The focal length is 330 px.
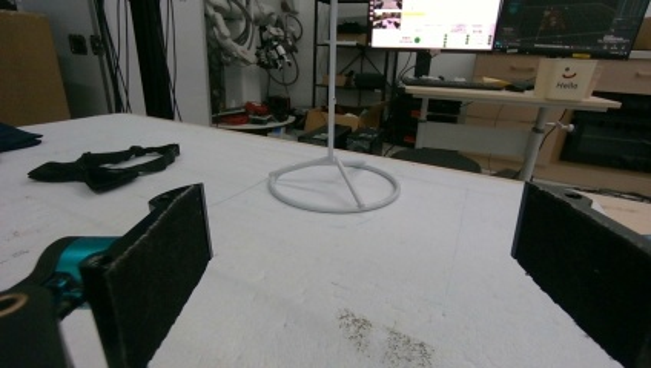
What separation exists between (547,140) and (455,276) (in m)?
2.47

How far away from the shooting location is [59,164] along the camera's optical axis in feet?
1.12

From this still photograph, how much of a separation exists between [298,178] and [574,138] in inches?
97.33

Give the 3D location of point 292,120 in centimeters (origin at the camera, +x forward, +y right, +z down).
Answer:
(327.7, -32.8, -61.6)

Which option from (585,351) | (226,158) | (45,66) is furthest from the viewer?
(45,66)

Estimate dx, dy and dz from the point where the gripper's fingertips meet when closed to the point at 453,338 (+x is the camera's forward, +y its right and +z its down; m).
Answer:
(0.058, 0.057, 0.073)

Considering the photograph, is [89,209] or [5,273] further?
[89,209]

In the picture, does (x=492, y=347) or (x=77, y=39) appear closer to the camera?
(x=492, y=347)

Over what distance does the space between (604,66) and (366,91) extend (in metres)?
1.77

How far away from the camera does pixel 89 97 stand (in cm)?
204.0

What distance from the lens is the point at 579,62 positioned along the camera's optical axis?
47.40 inches

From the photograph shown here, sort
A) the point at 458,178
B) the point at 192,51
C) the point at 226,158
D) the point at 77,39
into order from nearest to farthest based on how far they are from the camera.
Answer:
the point at 458,178 < the point at 226,158 < the point at 77,39 < the point at 192,51

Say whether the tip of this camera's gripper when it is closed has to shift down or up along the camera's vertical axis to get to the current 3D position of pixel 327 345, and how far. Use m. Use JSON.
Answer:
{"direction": "down", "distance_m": 0.073}

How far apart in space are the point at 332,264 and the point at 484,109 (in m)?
2.40

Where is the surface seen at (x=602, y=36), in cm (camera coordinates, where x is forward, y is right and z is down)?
(142.3, 118.8, -63.3)

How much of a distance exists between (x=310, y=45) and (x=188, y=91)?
1.51 metres

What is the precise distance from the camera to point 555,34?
1.51 m

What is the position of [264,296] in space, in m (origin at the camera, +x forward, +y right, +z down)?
(0.193, -0.035, 0.066)

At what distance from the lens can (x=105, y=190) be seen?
319 mm

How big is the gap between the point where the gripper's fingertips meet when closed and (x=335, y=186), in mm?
243

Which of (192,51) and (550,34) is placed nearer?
(550,34)

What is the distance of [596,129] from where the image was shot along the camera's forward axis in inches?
83.29

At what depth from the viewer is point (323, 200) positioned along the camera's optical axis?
1.051 feet

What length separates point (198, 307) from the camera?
0.18 meters

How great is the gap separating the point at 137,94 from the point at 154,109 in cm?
20.9

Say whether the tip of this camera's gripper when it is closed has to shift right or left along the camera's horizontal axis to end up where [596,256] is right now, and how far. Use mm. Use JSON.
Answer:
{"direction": "right", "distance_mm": 46}

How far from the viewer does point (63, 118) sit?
1754 mm
